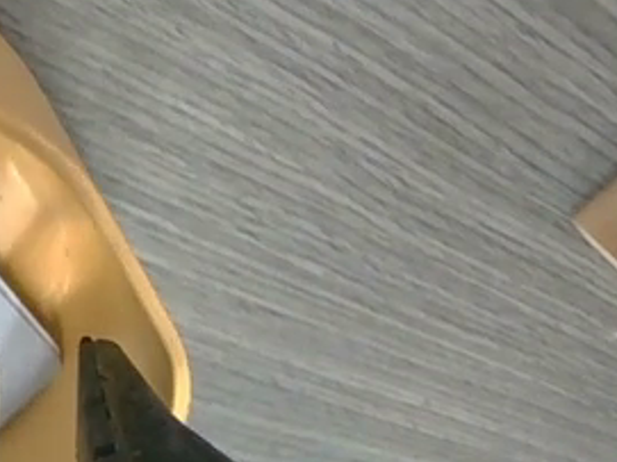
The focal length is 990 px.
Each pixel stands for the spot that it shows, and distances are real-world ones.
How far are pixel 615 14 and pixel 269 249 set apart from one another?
7.5 centimetres

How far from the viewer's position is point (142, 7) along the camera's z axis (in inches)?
6.03

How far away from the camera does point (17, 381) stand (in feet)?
0.537

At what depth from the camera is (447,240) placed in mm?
219

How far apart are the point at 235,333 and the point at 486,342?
67 millimetres

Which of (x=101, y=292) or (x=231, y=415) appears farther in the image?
(x=231, y=415)

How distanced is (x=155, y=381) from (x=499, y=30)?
90 millimetres

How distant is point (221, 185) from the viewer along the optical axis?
183 millimetres

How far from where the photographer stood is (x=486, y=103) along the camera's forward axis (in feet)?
0.652

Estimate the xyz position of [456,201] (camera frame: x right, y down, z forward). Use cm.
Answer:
(2.8, -0.6, 21.2)

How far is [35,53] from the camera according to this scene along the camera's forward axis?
149 millimetres

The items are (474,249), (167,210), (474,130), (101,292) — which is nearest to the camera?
(101,292)

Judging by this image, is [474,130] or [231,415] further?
[231,415]

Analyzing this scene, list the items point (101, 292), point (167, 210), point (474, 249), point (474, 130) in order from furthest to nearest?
point (474, 249) > point (474, 130) > point (167, 210) > point (101, 292)

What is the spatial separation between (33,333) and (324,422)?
9.9cm

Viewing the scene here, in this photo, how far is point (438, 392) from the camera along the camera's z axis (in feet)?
0.828

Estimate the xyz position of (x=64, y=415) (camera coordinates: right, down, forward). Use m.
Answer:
(-0.042, 0.032, 0.166)

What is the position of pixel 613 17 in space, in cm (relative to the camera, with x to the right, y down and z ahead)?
(5.3, -3.9, 19.9)

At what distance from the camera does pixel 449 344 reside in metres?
0.242

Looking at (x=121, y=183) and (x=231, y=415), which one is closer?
(x=121, y=183)

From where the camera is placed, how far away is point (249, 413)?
22.8 cm

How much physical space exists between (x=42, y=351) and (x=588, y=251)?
13.1cm

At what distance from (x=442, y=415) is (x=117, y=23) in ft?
0.480
